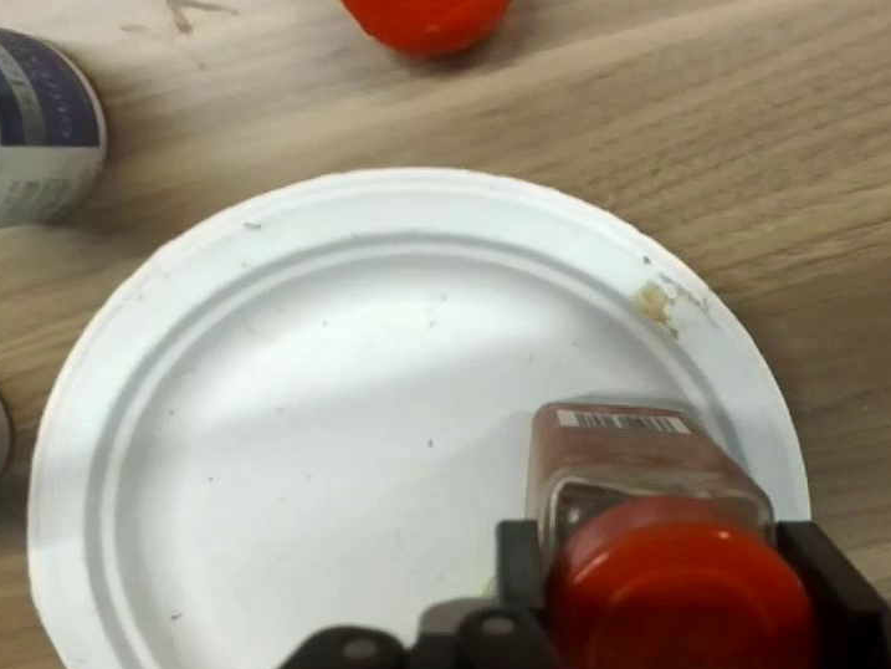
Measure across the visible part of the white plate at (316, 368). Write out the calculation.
Actual size ≈ 20.0 cm
Opposite edges: (30, 562), (705, 286)
Size in pixels = √((705 - 30)² + (562 - 286)²) = 729 px
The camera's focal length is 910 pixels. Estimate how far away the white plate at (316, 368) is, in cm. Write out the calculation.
Distance = focal length · actual size / size in pixels = 910 · 20.0 / 729 = 25.0 cm
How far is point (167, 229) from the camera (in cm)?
24.7
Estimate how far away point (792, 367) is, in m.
0.257
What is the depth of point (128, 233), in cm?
24.7
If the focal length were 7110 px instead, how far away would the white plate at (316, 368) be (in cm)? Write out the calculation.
Distance = focal length · actual size / size in pixels = 7110 · 20.0 / 729 = 195.1 cm
